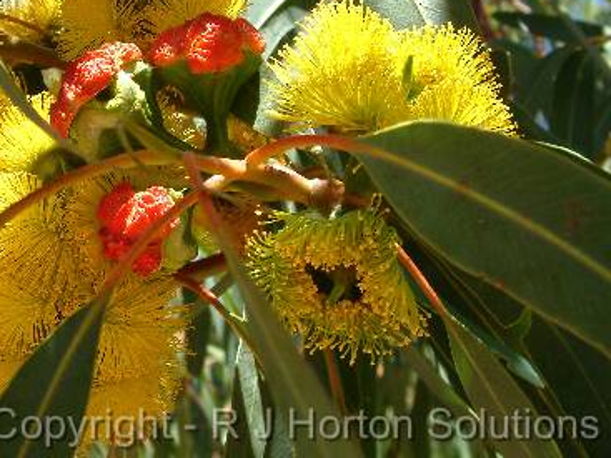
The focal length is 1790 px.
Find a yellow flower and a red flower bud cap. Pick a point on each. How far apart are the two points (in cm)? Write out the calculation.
Yellow flower: pixel (383, 74), depth ≈ 41.1 cm
Red flower bud cap: pixel (207, 44), depth ≈ 43.1 cm
Difference in the image plane ≈ 4.1 cm
Depth difference = 43.1 − 41.1 = 2.0 cm
Total distance = √(difference in the image plane² + depth difference²) = √(4.1² + 2.0²) = 4.6 cm
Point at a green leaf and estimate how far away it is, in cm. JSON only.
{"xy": [280, 27], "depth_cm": 54.0}
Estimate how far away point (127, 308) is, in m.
0.424
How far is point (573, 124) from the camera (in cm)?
67.5
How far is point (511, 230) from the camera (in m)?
0.379
